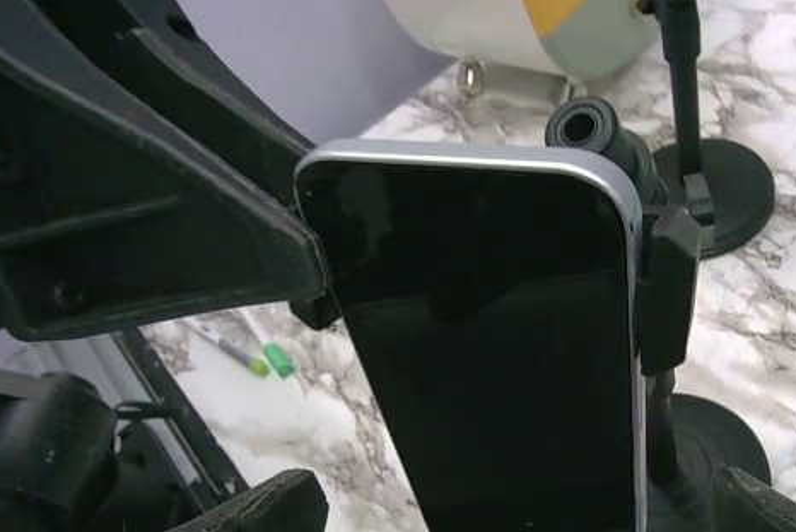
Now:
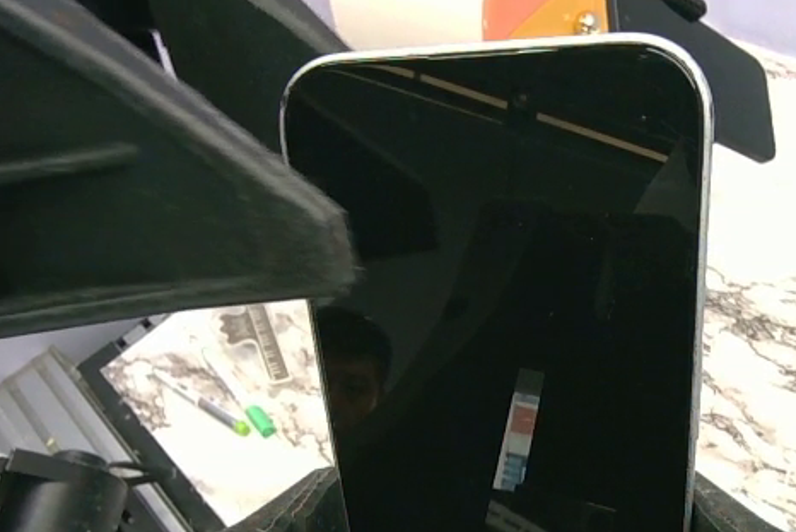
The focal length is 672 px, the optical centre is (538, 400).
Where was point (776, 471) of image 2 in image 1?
out of view
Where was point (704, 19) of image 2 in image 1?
out of view
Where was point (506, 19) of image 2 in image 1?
out of view
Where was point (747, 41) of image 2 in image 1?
out of view
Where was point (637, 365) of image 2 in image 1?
out of view
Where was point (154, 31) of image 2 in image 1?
out of view
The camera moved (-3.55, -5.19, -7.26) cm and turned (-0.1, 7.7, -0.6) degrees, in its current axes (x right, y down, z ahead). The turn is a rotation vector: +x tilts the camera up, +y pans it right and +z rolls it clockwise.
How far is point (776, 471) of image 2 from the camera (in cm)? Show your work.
Same point in image 1: out of view, so can't triangulate
Depth by eye: about 47.1 cm
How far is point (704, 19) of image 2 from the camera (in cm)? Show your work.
Same point in image 1: out of view, so can't triangulate
Depth by eye: about 76.2 cm
